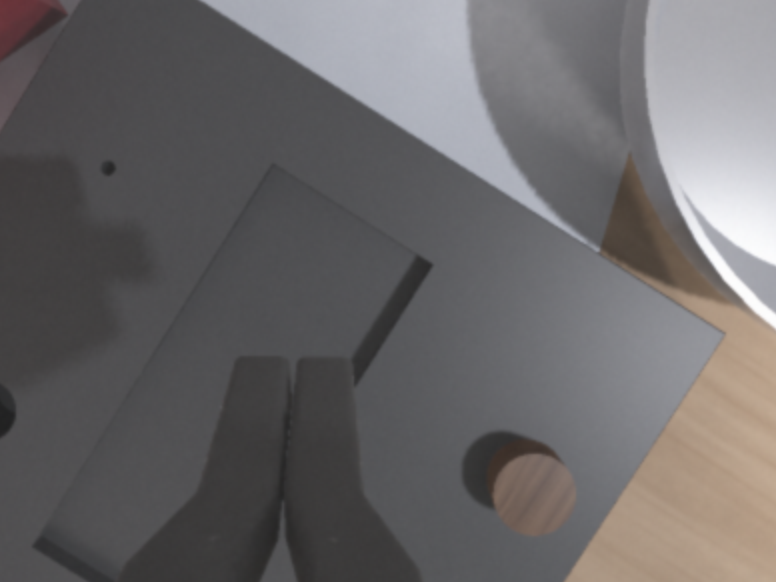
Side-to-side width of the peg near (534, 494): 2 cm
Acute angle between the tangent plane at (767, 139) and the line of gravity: 90°
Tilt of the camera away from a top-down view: 7°
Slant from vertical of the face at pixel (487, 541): 90°
